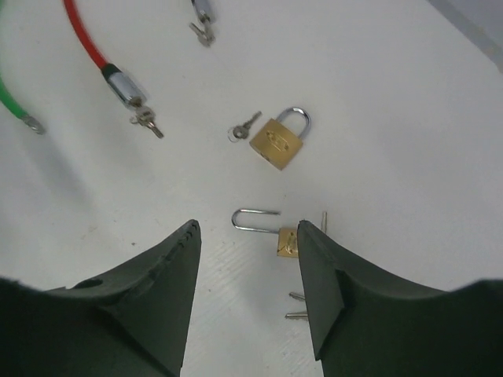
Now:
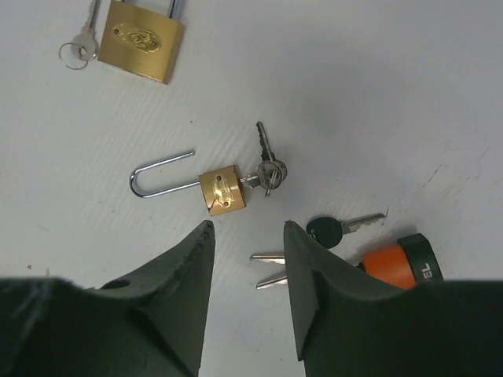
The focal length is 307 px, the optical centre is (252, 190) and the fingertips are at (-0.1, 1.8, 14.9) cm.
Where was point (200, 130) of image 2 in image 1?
[288, 202]
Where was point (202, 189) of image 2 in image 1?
[279, 237]
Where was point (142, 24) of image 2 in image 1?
[282, 135]
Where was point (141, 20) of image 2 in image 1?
[283, 133]
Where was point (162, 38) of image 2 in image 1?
[289, 146]
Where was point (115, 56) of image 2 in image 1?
[259, 144]
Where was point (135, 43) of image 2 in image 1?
[275, 143]
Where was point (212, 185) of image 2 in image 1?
[286, 237]
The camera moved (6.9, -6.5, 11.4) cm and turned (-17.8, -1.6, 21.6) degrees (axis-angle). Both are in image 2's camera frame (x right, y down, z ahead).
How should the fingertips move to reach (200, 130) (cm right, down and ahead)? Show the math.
Same point in image 1: (288, 202)
Lens distortion: small
Corrected for the turn = (288, 202) rotated by (17.8, 1.6, -21.6) degrees = (282, 90)
Parallax in x = 282 - 200 = 82 px
Pixels from centre = 282 - 252 = 30 px
Depth = (focal length * move right - pixels from centre * move ahead) / parallax = (307 * 6.9 - 30 * 11.4) / 82 = (2118.3 - 342) / 82 = 1776.3 / 82 = 21.7 cm
Right of the camera = (x - centre x) * depth / focal length = (200 - 252) * 21.7 / 307 = -3.7 cm
Down from the camera = (y - centre y) * depth / focal length = (130 - 190) * 21.7 / 307 = -4.2 cm
Offset = (right, down, depth) - fingertips = (-3.7, -4.2, 21.7) - (-0.1, 1.8, 14.9) = (-3.6, -6.0, 6.8) cm
Between the fingers? no
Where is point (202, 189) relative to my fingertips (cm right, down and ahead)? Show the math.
Same point in image 1: (279, 237)
Lens distortion: small
Corrected for the turn = (279, 237) rotated by (17.8, 1.6, -21.6) degrees = (285, 128)
Parallax in x = 285 - 202 = 83 px
Pixels from centre = 285 - 252 = 33 px
Depth = (focal length * move right - pixels from centre * move ahead) / parallax = (307 * 6.9 - 33 * 11.4) / 83 = (2118.3 - 376.2) / 83 = 1742.1 / 83 = 21.0 cm
Right of the camera = (x - centre x) * depth / focal length = (202 - 252) * 21.0 / 307 = -3.4 cm
Down from the camera = (y - centre y) * depth / focal length = (189 - 190) * 21.0 / 307 = -0.1 cm
Offset = (right, down, depth) - fingertips = (-3.4, -0.1, 21.0) - (-0.1, 1.8, 14.9) = (-3.3, -1.9, 6.1) cm
Between the fingers? no
